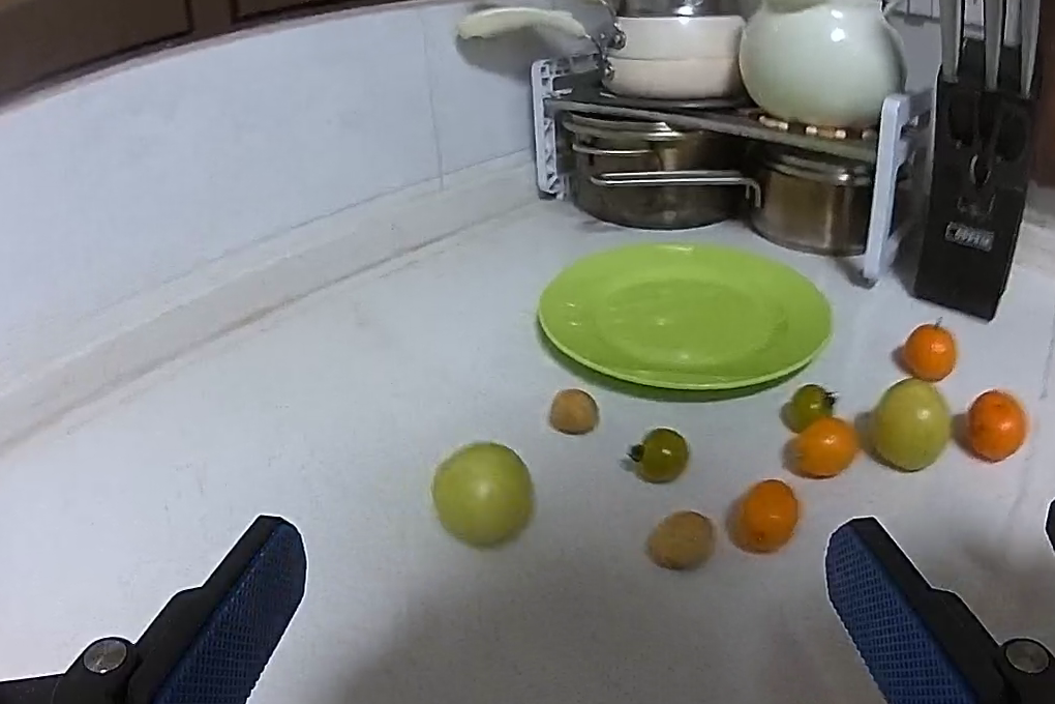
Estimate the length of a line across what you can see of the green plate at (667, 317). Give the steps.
Actual size ≈ 21.7 cm
Edges: (539, 313), (830, 321)
Size in pixels = √((830 - 539)² + (321 - 313)²) = 291 px
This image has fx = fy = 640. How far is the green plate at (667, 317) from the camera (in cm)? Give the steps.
Depth = focal length · actual size / size in pixels = 640 · 21.7 / 291 = 47.7 cm
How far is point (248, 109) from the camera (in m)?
0.48
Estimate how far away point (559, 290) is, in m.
0.51
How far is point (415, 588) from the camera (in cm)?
28.4
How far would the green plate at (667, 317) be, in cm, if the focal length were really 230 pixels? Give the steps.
Depth = focal length · actual size / size in pixels = 230 · 21.7 / 291 = 17.2 cm
